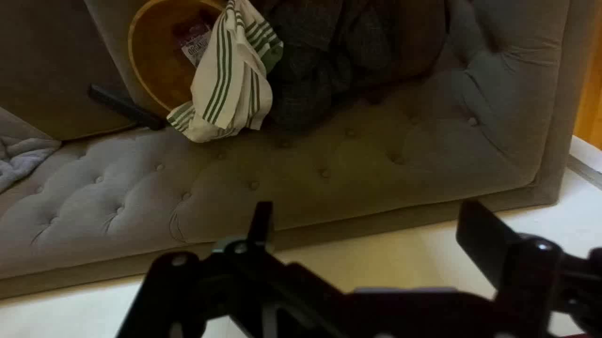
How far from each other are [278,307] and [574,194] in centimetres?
87.5

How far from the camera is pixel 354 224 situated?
747 millimetres

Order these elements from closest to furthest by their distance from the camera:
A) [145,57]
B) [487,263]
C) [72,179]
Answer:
[487,263]
[145,57]
[72,179]

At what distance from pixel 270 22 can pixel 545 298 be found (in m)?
0.609

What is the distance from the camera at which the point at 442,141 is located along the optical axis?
694 millimetres

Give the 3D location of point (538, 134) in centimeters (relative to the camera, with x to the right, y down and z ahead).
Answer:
(44.2, -6.9, 65.1)

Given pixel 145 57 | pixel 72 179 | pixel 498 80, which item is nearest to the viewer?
pixel 498 80

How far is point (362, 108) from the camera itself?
799mm

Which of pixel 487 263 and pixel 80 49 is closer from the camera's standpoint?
pixel 487 263

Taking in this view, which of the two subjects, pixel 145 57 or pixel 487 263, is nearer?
pixel 487 263

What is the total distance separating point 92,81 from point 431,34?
31.54 inches

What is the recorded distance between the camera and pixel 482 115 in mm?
665

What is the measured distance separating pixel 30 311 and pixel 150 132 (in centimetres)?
48.9

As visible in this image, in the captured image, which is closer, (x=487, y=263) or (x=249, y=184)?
(x=487, y=263)

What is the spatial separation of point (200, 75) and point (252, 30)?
0.625ft

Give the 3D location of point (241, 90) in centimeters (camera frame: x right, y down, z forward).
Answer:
(-12.7, -16.5, 69.8)

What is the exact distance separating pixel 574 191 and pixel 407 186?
14.78 inches

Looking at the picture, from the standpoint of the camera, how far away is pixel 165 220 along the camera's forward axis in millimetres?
723

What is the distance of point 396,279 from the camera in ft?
2.265

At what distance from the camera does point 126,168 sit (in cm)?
82.2

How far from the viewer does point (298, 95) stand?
711 mm

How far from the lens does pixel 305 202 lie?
72.2 centimetres

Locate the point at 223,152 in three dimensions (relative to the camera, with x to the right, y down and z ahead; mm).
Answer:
(-189, -44, 815)
